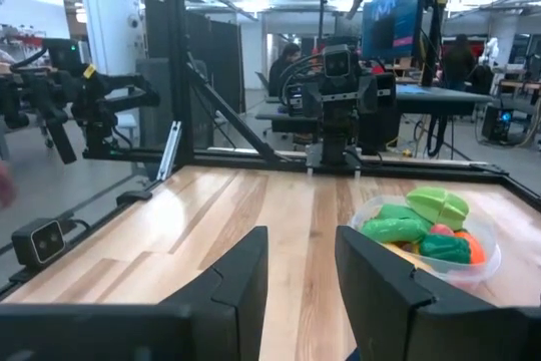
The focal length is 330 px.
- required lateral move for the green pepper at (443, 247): right
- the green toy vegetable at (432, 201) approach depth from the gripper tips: 30.0 cm
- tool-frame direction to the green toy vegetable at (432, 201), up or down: down
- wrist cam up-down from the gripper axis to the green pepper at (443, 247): down 14.1 cm
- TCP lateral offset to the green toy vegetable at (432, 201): right 20.2 cm
